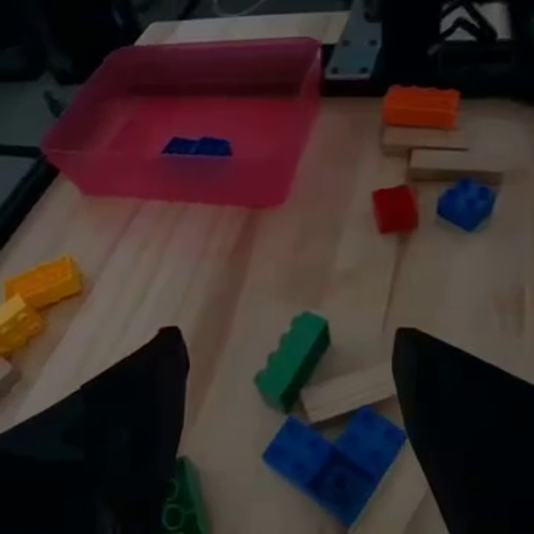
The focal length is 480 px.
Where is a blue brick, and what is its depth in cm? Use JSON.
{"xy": [465, 202], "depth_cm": 37.9}
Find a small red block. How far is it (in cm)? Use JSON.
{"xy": [395, 205], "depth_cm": 39.2}
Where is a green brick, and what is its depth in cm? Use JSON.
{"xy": [284, 377], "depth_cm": 30.9}
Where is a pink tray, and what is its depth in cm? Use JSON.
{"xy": [230, 89], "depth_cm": 55.7}
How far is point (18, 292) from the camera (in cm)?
41.4
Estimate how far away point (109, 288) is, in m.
0.43
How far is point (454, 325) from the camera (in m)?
0.34
